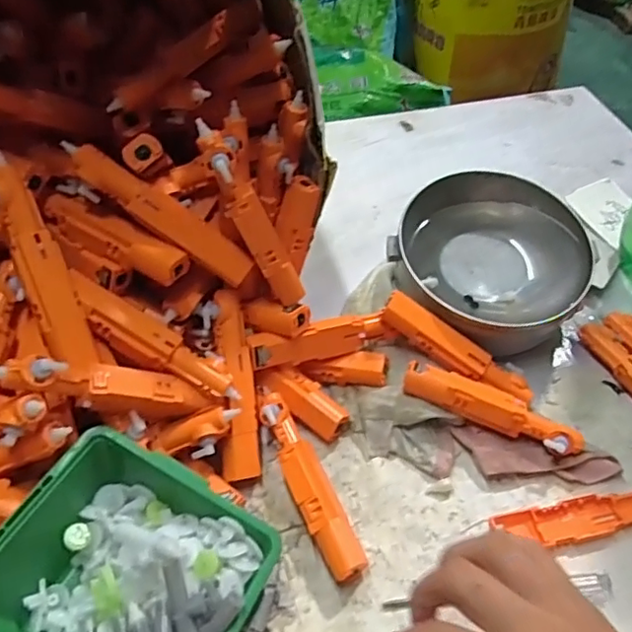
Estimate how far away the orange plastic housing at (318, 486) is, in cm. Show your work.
Edges: (261, 390), (354, 578)
Real span ≈ 12.9 cm
Span in pixels = √((354 - 261)² + (578 - 390)²) = 210 px
Focal length ≈ 590 px
Depth = focal length × real span / span in pixels = 590 × 12.9 / 210 = 36.2 cm
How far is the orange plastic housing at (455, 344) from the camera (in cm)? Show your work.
Edges: (387, 301), (530, 402)
Real span ≈ 12.4 cm
Span in pixels = √((530 - 387)² + (402 - 301)²) = 175 px
Depth = focal length × real span / span in pixels = 590 × 12.4 / 175 = 41.8 cm
